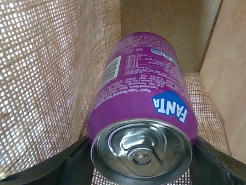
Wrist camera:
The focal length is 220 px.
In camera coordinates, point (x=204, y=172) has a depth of 3.9 in.
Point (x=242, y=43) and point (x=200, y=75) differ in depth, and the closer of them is point (x=242, y=43).
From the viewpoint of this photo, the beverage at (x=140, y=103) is 4.2 in away.
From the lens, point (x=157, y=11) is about 10.1 in away.
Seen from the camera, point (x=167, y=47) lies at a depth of 6.6 in.
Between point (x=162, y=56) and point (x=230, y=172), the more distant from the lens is point (x=162, y=56).
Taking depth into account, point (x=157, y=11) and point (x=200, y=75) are 3.9 in apart.
